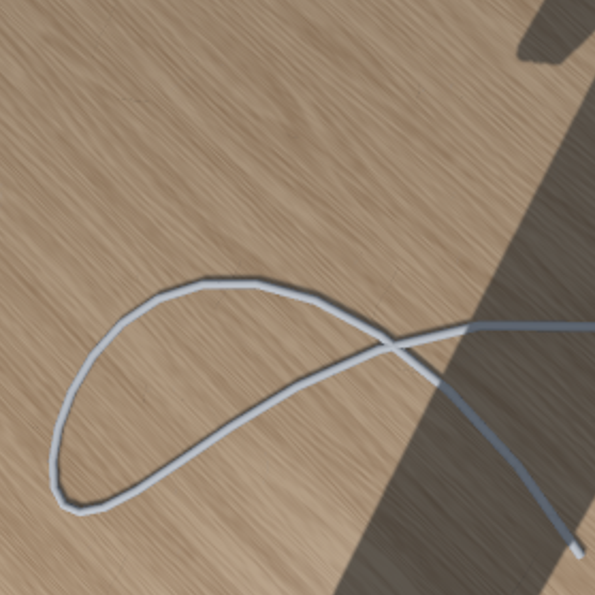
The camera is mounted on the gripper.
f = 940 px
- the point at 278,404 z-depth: 0.395 m
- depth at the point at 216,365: 0.403 m
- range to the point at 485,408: 0.377 m
